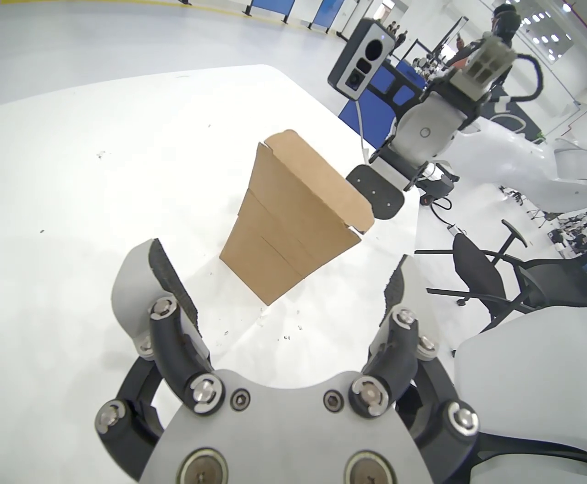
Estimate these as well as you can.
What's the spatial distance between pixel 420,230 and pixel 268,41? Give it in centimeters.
328.6
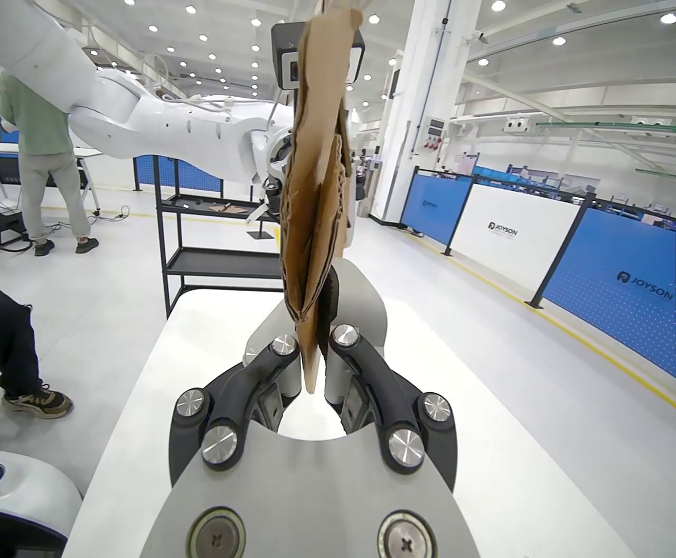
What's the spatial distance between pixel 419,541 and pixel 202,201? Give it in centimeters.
140.7
